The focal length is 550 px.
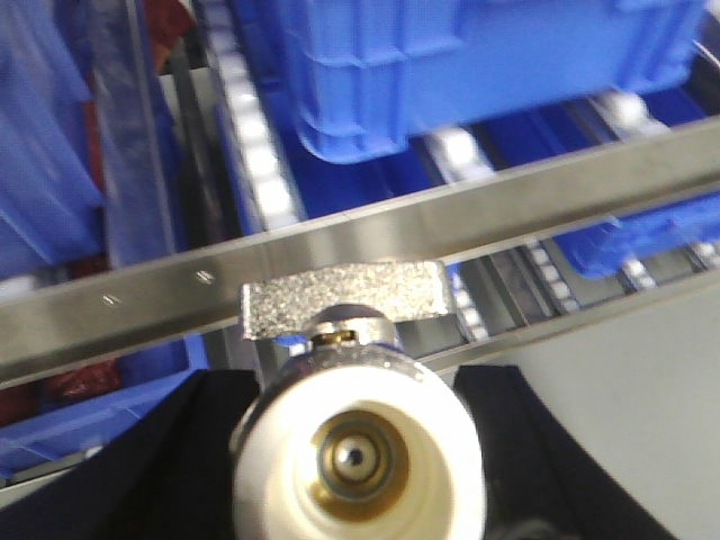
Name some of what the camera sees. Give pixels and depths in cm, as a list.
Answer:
- valve (354, 440): 9.4 cm

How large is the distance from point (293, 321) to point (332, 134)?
29.6 cm

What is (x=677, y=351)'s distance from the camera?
111.4cm

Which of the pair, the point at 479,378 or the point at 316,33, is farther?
the point at 316,33

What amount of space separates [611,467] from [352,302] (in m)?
1.090

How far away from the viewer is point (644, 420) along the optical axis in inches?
42.47

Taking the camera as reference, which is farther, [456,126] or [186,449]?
[456,126]

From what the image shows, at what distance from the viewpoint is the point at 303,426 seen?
0.281ft

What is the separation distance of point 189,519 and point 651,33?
18.20 inches

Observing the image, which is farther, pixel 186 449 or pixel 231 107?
pixel 231 107

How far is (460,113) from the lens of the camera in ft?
1.401

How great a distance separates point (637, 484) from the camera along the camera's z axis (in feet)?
3.301

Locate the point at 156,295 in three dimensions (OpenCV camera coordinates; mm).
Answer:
(-119, 31, 351)

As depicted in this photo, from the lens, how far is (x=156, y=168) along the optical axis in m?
0.419

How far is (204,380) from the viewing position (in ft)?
0.347

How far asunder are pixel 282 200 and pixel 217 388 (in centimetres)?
29.9

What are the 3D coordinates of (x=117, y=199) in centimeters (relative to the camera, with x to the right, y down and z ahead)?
(-15.7, -3.2, 38.5)

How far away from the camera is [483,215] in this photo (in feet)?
1.327
